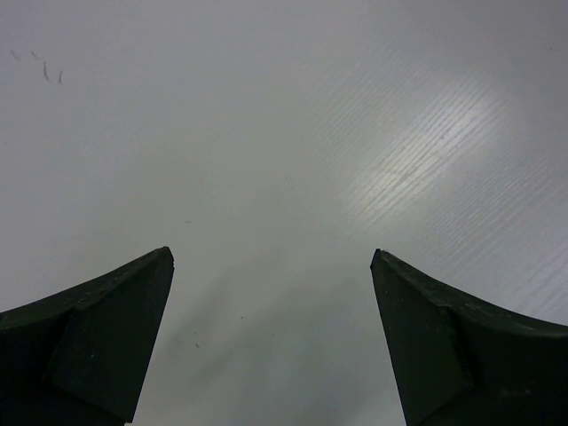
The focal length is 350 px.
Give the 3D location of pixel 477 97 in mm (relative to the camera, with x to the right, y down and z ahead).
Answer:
(132, -80, 238)

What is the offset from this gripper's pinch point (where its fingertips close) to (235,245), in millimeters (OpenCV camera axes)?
(-32, 5, 112)

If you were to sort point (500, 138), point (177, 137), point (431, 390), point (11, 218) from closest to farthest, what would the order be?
point (431, 390), point (500, 138), point (177, 137), point (11, 218)

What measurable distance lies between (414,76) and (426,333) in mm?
210

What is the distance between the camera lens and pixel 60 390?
0.08 meters

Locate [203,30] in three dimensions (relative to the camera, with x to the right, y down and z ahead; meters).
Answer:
(-0.068, -0.150, 0.283)

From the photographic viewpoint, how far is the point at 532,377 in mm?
55

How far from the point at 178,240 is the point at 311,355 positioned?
0.428 ft

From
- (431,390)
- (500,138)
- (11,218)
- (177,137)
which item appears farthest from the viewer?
(11,218)

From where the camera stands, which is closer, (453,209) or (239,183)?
(453,209)

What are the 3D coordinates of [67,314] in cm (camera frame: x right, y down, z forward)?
(-5.1, 2.3, 7.9)

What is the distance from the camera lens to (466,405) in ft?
0.24

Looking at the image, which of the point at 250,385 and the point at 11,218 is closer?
the point at 250,385

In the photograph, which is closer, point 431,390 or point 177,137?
point 431,390

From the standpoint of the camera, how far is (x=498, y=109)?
235mm

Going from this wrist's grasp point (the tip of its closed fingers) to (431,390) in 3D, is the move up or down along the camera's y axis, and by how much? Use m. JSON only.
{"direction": "down", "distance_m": 0.028}

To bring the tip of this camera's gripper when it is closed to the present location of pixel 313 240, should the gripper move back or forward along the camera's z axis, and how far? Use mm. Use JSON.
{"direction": "forward", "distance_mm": 101}

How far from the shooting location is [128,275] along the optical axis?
10.9 centimetres

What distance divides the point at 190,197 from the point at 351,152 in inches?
5.03

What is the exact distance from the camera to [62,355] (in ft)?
0.25

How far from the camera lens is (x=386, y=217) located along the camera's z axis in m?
0.24

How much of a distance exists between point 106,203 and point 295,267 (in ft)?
0.54

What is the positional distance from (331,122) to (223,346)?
0.18m

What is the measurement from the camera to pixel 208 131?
0.27m

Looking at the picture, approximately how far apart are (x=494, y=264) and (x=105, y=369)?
0.751 ft

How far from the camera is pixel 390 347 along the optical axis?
12.4cm

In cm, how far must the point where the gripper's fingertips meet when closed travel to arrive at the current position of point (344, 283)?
11.0
